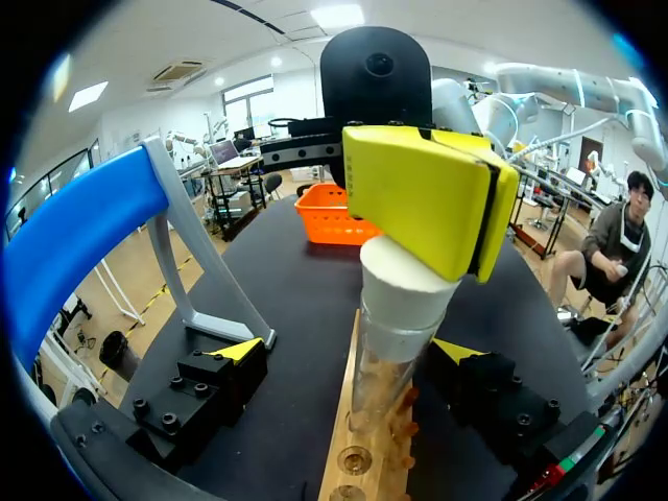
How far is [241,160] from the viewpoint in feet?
5.78

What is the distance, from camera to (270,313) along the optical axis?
310mm

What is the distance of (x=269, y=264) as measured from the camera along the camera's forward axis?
1.341 ft

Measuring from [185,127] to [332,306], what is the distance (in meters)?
5.70

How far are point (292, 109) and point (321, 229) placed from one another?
5336mm

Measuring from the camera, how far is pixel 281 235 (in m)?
0.50

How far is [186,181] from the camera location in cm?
332.0

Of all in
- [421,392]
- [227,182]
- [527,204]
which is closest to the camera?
[421,392]

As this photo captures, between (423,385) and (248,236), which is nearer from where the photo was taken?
(423,385)

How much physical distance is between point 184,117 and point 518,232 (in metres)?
6.50

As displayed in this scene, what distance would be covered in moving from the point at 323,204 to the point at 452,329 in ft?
1.35

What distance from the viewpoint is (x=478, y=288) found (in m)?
0.33

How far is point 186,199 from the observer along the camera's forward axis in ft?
0.52

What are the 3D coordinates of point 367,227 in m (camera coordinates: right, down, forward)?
(0.043, -0.064, 0.410)

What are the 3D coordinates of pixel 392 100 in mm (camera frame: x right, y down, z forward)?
(29, -98, 107)

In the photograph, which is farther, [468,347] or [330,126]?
[468,347]

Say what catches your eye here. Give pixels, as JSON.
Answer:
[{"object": "white stopper", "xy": [402, 293]}, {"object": "clear test tube", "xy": [378, 365]}]

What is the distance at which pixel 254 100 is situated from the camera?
4.21 metres
